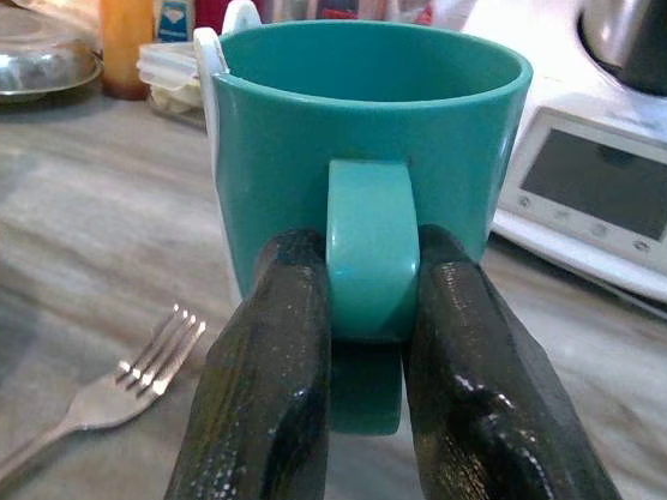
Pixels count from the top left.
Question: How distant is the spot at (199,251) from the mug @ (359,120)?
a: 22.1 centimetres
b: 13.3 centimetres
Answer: a: 22.1 centimetres

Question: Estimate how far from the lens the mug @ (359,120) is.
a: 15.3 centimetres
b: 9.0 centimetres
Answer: b: 9.0 centimetres

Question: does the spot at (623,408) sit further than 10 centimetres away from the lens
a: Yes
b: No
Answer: a: Yes

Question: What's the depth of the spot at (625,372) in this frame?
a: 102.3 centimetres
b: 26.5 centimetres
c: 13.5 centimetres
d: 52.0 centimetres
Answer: b: 26.5 centimetres

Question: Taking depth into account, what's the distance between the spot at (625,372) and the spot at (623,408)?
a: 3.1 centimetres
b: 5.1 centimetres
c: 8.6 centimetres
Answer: a: 3.1 centimetres

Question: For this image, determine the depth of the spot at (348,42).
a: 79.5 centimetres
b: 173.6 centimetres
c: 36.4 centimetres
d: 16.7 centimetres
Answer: d: 16.7 centimetres

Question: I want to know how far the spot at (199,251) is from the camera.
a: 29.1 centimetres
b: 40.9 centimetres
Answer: a: 29.1 centimetres

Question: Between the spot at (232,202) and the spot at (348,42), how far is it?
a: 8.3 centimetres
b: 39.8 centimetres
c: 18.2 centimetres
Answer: a: 8.3 centimetres

